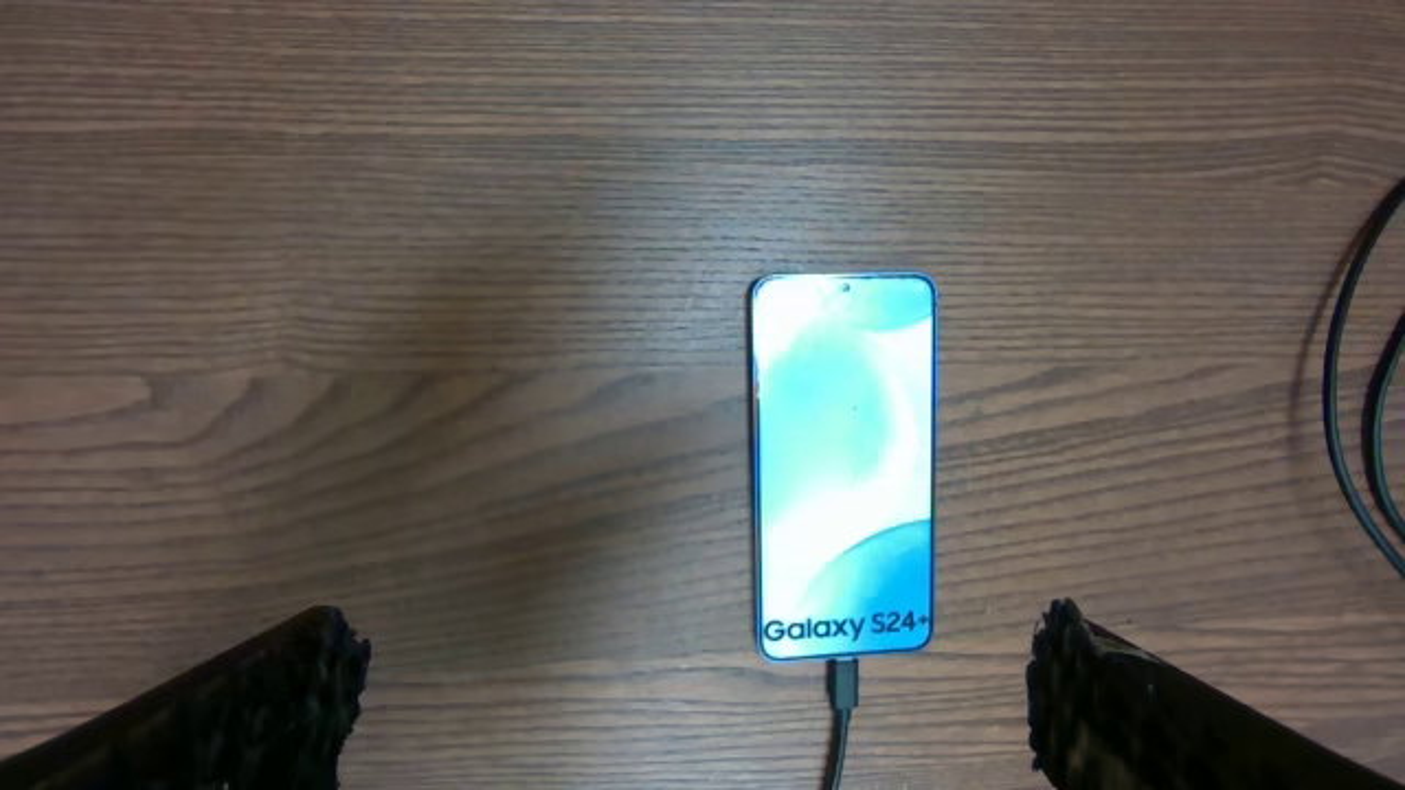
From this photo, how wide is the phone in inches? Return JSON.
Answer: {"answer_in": 3.0}
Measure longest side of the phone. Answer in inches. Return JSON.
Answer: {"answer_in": 6.2}
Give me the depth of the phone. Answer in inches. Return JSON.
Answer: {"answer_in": 11.2}
